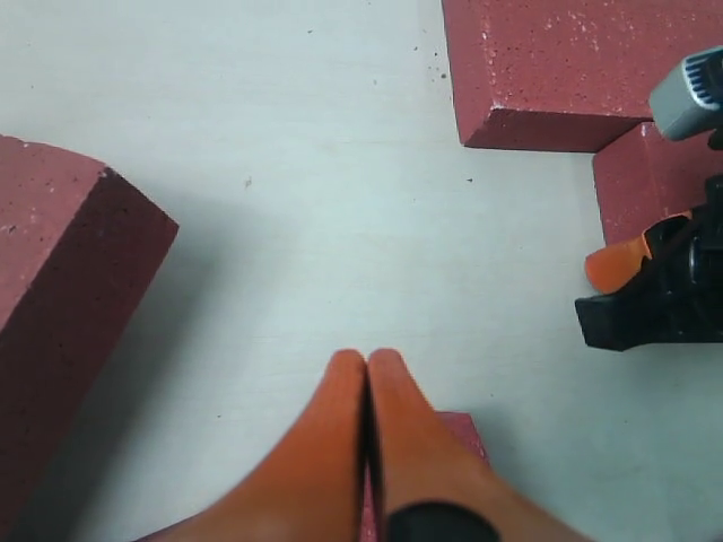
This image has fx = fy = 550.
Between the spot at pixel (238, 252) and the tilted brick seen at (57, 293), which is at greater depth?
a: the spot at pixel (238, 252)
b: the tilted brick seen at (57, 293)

a: the spot at pixel (238, 252)

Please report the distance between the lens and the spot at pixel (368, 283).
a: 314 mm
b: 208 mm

a: 314 mm

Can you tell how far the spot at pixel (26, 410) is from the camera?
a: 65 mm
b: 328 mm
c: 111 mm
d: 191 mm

d: 191 mm

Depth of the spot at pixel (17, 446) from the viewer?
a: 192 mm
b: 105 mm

a: 192 mm

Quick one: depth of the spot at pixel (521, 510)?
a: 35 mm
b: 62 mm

b: 62 mm

